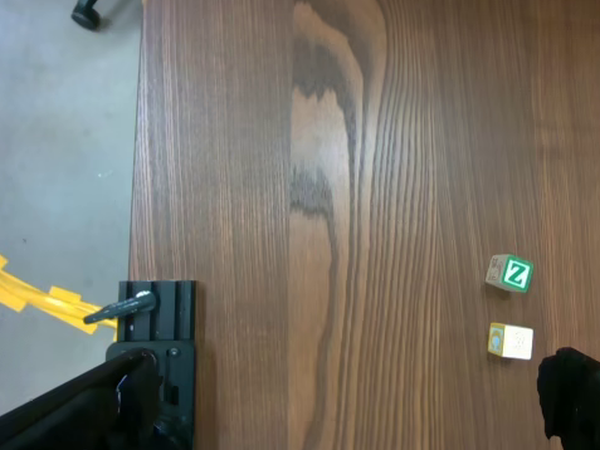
<question>gripper left of the pale whitish block located at (510, 337)?
A: No
B: Yes</question>
<answer>B: Yes</answer>
<question>Moving forward 370 millimeters, would the gripper's fingertips stop short of the green-faced cube located at (510, 270)?
A: Yes
B: No</question>
<answer>B: No</answer>
<question>Along the gripper's pointing axis, does a displacement of 500 millimeters bring the fingertips beyond the plane level with the pale whitish block located at (510, 337)?
A: No
B: Yes</question>
<answer>B: Yes</answer>
<question>Moving left or right — which one takes the gripper toward the green-faced cube located at (510, 270)?
A: right
B: left</question>
<answer>A: right</answer>
